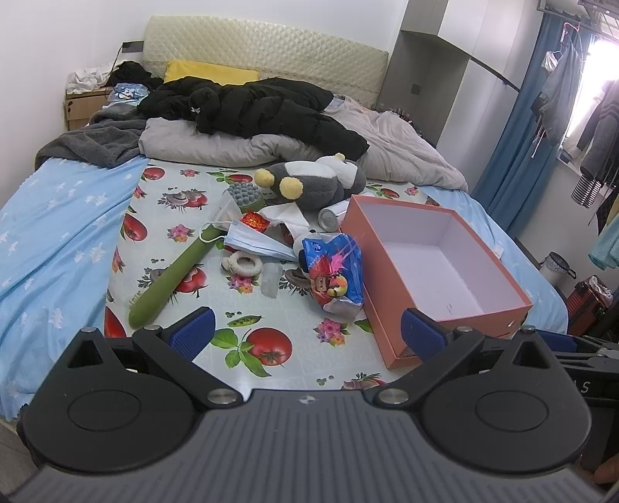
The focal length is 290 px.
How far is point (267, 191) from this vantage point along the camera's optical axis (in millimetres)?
785

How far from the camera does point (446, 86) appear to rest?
6.237ft

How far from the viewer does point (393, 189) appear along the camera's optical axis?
100.5 cm

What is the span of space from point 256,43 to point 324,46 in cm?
50.2

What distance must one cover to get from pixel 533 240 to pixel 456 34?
1884 millimetres

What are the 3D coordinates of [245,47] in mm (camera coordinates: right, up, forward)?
(-447, 1384, 1674)

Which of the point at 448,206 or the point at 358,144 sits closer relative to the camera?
the point at 358,144

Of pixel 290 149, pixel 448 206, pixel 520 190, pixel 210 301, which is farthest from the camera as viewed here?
pixel 520 190

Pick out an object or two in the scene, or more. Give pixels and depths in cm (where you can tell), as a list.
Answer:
- rumpled grey duvet [217, 143]: 84.1 cm
- quilted cream headboard [267, 50]: 173.2 cm
- wooden nightstand [83, 108]: 126.7 cm
- black jacket [255, 108]: 87.6 cm
- bed [58, 217]

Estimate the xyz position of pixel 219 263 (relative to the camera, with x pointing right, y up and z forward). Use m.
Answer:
(-0.171, -0.039, 0.535)

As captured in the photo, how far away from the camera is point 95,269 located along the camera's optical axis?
42.2cm

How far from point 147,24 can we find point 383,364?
236.9 centimetres

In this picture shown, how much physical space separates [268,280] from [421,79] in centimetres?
243.1

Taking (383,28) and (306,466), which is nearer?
(306,466)

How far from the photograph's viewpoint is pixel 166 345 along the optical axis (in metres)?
0.079

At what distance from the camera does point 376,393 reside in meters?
0.061

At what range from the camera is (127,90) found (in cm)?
133.2

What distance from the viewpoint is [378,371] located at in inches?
16.47
